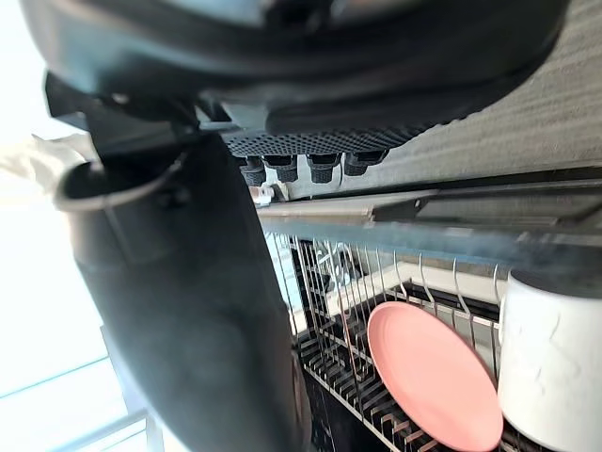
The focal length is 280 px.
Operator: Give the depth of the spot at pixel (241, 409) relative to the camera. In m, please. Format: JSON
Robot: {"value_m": 0.067}
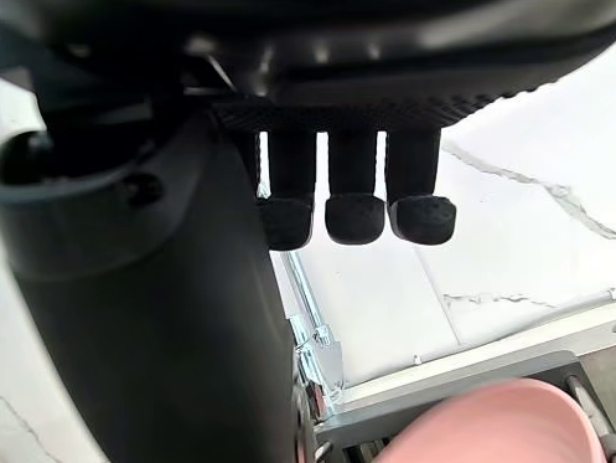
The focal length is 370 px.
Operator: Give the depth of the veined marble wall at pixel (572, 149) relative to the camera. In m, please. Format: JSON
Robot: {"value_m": 0.371}
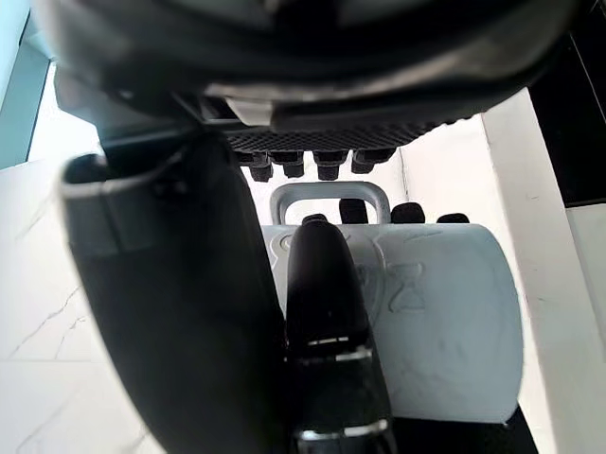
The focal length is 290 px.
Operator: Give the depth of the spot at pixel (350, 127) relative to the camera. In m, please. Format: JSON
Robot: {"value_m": 0.063}
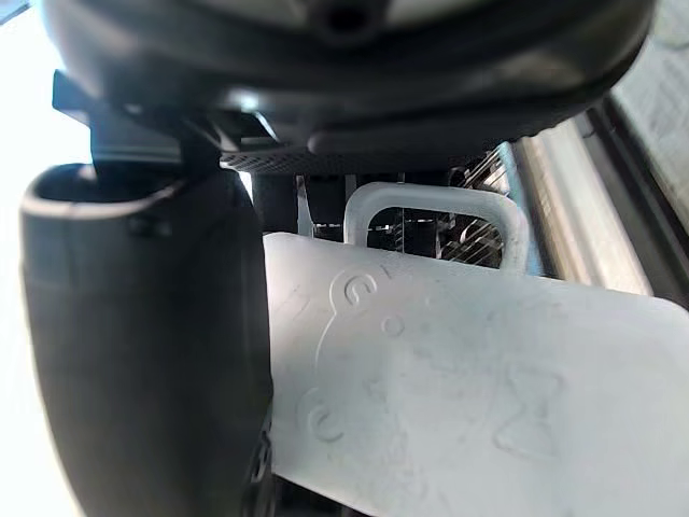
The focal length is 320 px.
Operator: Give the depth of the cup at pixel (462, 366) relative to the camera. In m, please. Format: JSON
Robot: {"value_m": 0.073}
